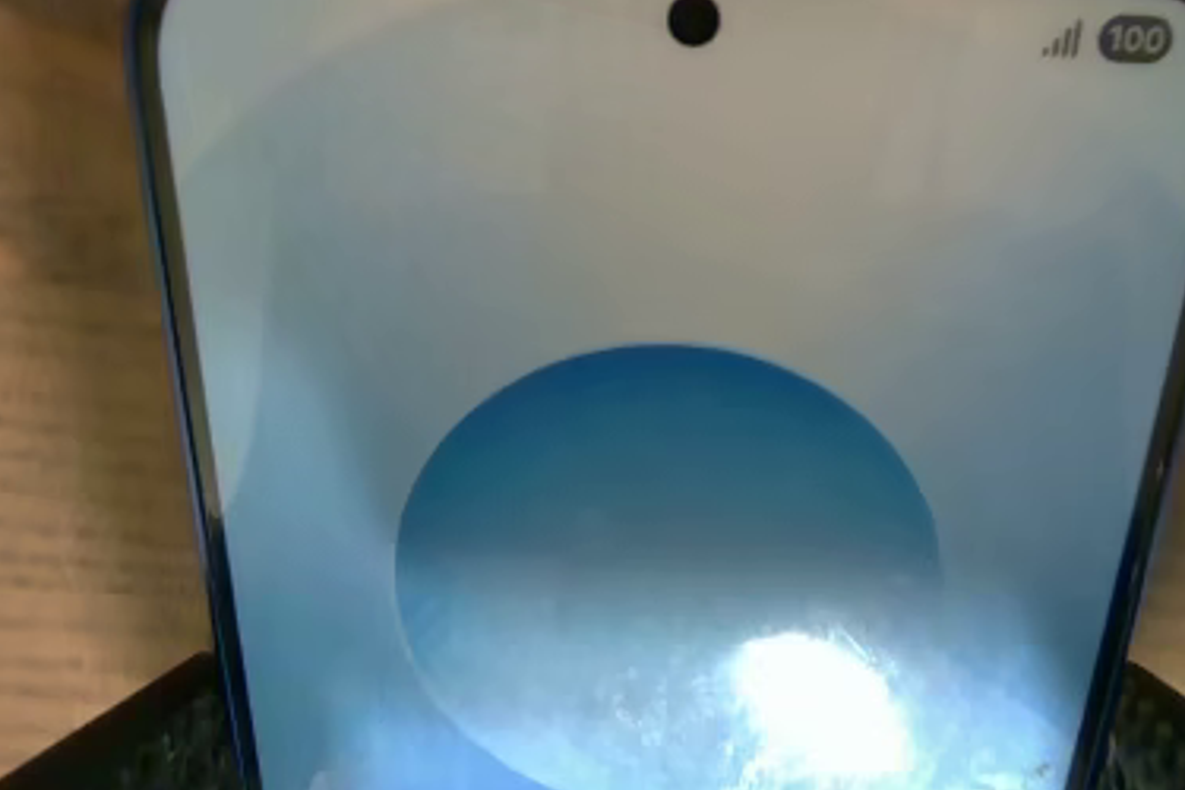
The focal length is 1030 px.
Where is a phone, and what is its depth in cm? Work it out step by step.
Position in the image: (690, 238)
Edge pixels: (184, 420), (1180, 420)
Size in pixels = 1180 - 184 = 996 px
True size ≈ 7.4 cm
Depth = focal length · true size / size in pixels = 1030 · 7.4 / 996 = 7.7 cm
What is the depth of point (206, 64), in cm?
6.7
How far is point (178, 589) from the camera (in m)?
0.09
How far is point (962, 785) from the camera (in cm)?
8.7
